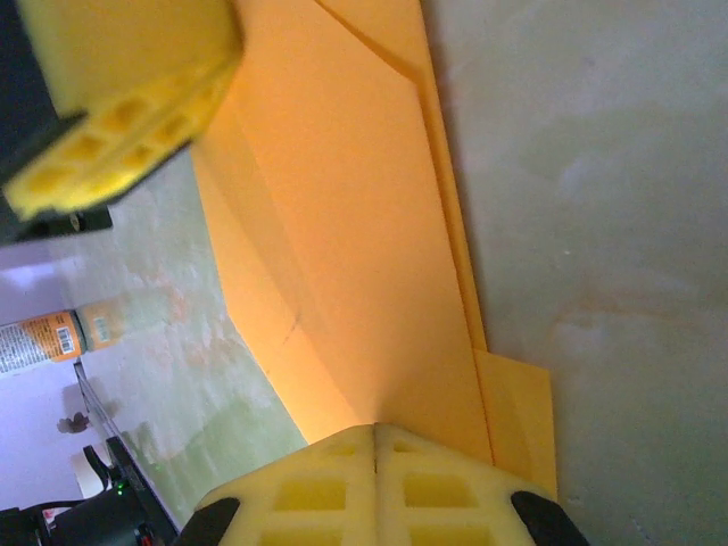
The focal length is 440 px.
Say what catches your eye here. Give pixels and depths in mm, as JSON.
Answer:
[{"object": "long folded panel", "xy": [341, 228], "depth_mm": 88}]

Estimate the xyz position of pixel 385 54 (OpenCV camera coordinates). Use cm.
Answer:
(0.3, -3.4, 6.8)

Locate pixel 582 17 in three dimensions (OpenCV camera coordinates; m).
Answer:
(0.024, -0.028, 0.048)

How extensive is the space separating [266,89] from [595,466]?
0.301ft

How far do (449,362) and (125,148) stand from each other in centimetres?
8.9

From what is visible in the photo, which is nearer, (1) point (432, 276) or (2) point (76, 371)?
(1) point (432, 276)

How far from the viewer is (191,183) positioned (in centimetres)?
14.0

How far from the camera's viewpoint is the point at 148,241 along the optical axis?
19.3cm

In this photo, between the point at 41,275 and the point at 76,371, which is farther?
the point at 76,371

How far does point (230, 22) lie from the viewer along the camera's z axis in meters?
0.094

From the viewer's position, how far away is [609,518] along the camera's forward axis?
0.060 metres

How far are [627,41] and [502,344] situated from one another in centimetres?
4.1

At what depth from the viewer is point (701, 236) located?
0.045m

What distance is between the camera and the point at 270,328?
4.88 inches

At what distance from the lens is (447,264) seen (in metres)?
0.070

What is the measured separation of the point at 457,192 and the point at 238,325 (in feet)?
0.318

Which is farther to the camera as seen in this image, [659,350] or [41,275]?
[41,275]

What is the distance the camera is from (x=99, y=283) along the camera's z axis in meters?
0.313
